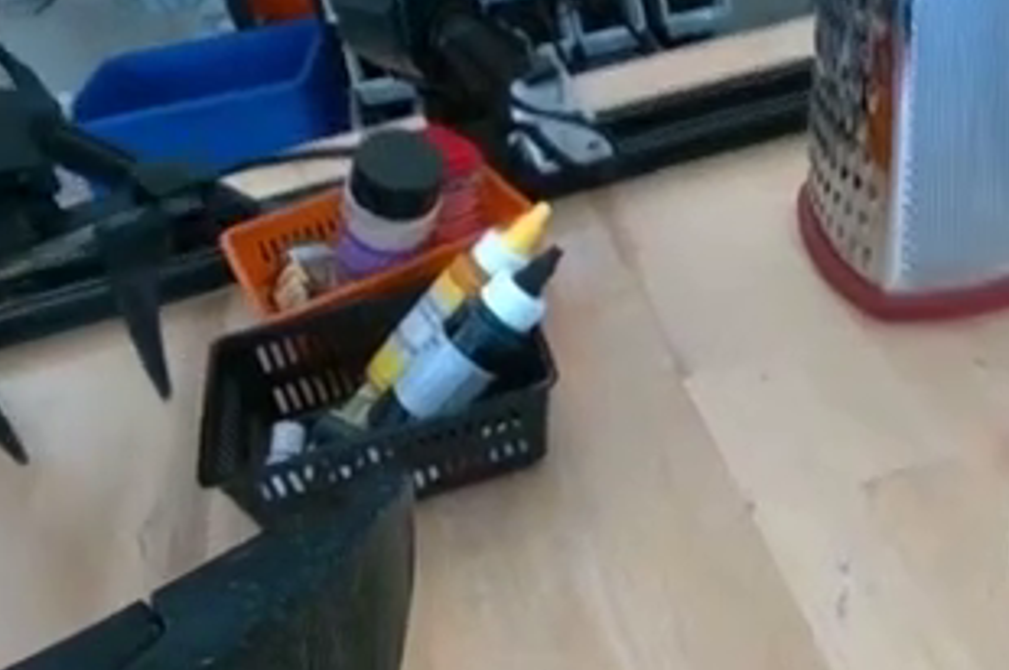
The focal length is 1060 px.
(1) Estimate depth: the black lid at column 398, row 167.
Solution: 52.4 centimetres.
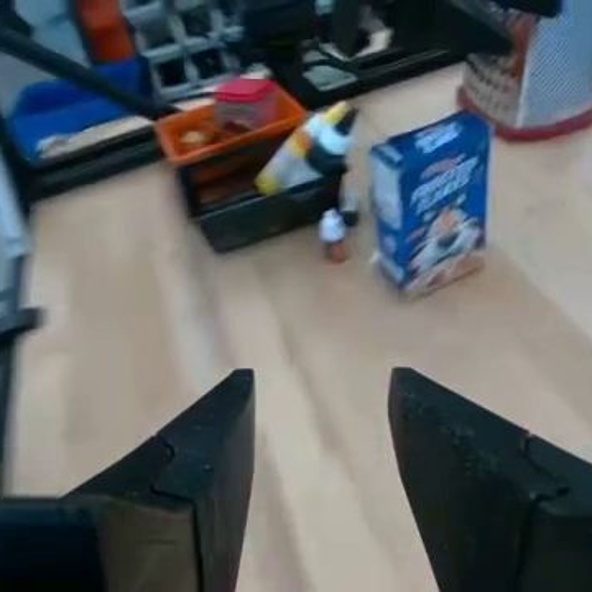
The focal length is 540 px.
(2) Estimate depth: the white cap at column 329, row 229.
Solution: 45.9 centimetres.
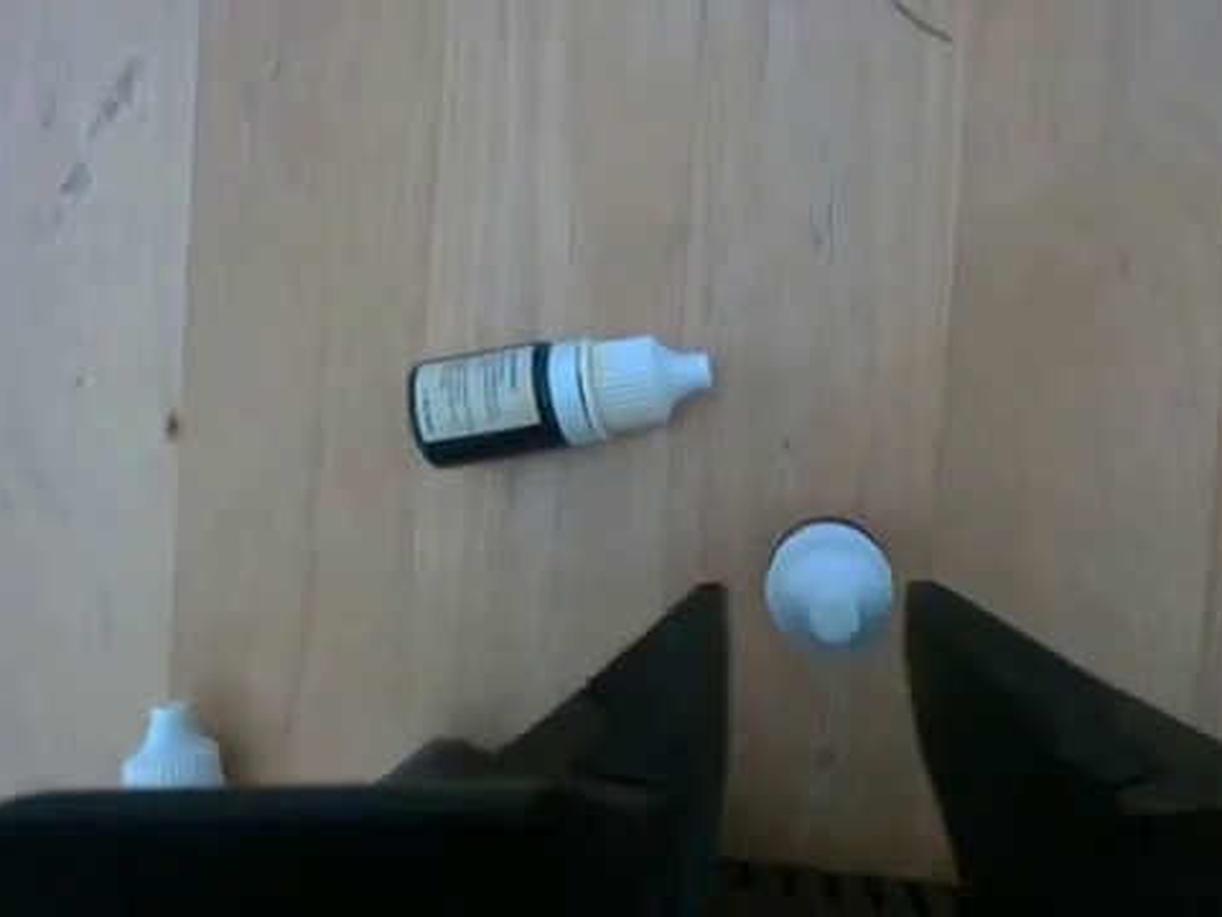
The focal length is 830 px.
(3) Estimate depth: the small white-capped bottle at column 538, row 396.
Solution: 12.5 centimetres.
